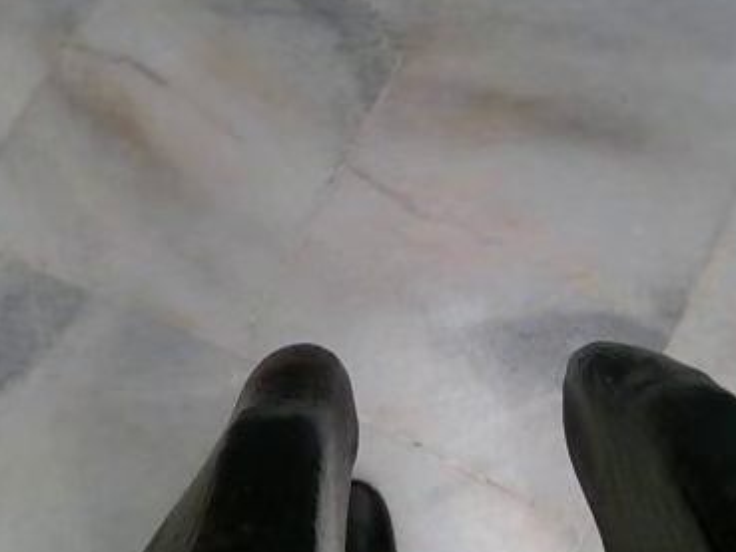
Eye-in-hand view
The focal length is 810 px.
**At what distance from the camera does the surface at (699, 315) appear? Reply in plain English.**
The z-distance from the camera to the surface at (699, 315) is 70.0 cm.

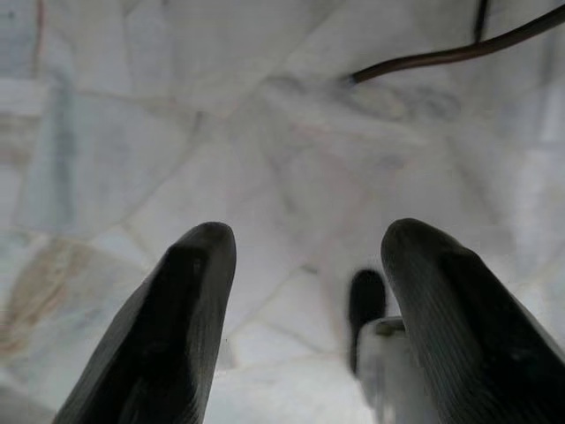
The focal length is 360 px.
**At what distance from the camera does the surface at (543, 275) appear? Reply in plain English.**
The z-distance from the camera to the surface at (543, 275) is 64.4 cm.

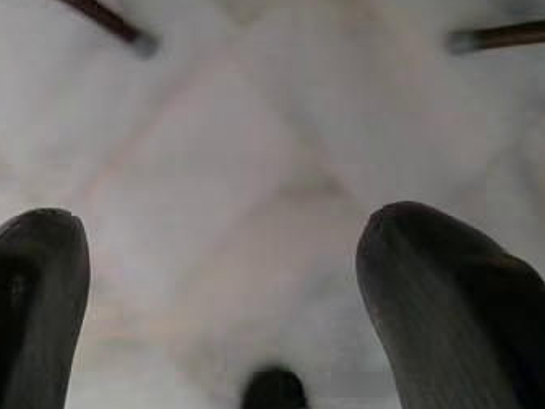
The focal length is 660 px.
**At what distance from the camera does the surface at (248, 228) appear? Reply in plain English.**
The z-distance from the camera to the surface at (248, 228) is 69.1 cm.

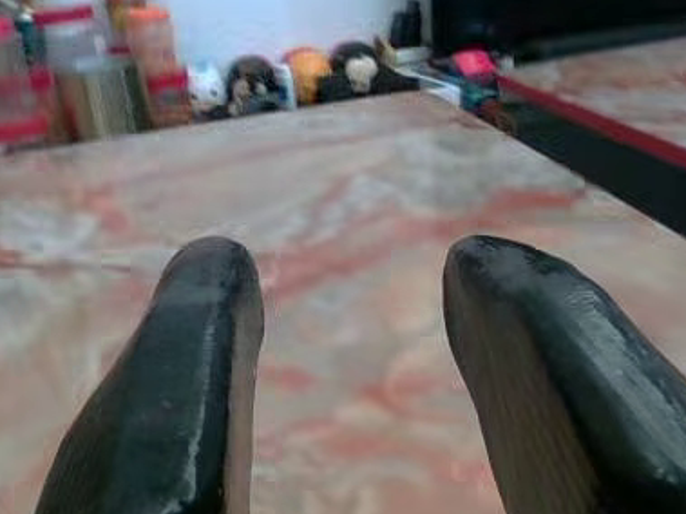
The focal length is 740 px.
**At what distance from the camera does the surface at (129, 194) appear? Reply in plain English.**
The z-distance from the camera to the surface at (129, 194) is 64.1 cm.

